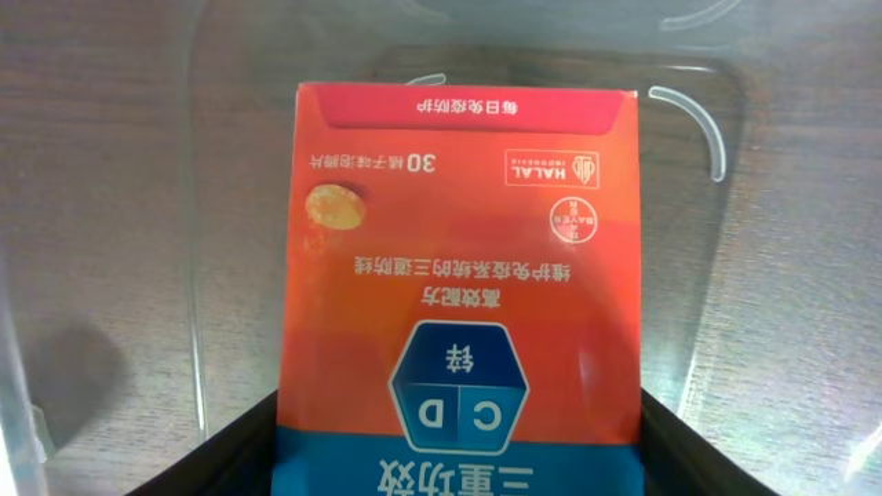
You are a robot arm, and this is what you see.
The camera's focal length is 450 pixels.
[INFO] fingertips to the box at x=460, y=385: 1.0in
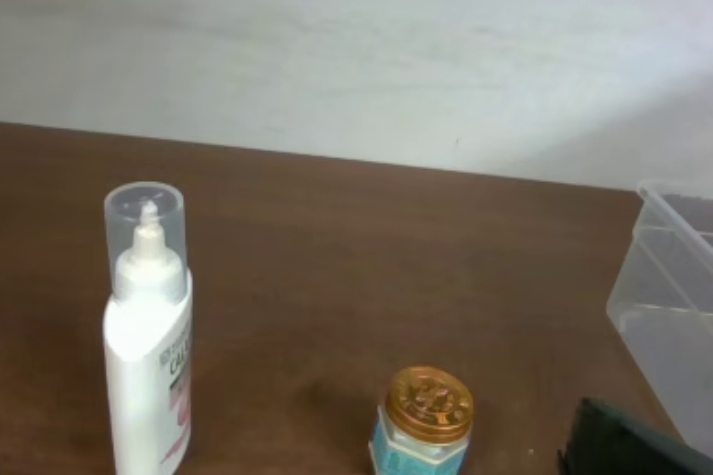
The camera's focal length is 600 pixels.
[INFO] fingertips to the white bottle at x=149, y=305: 5.5in
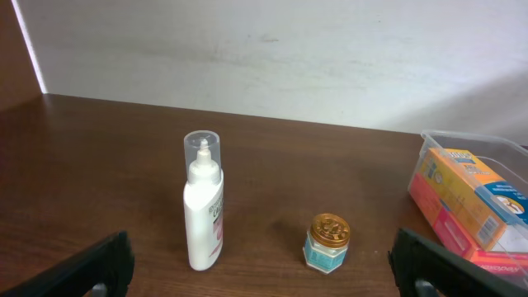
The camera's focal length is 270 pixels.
[INFO] fingertips to the small jar at x=325, y=247: 7.6in
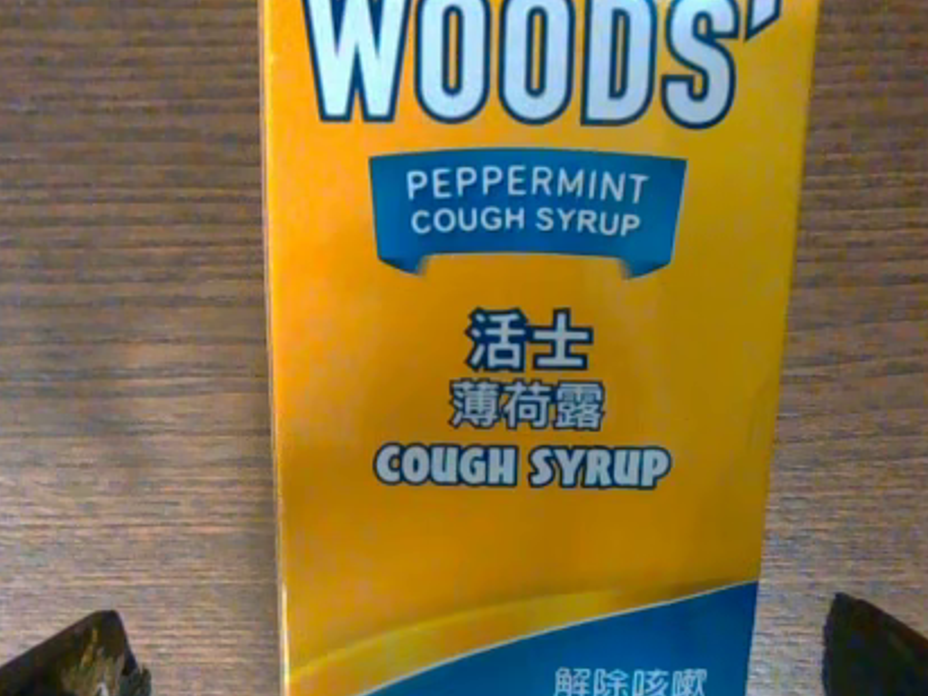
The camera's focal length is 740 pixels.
[INFO] fingertips to the box at x=536, y=129: 2.5in
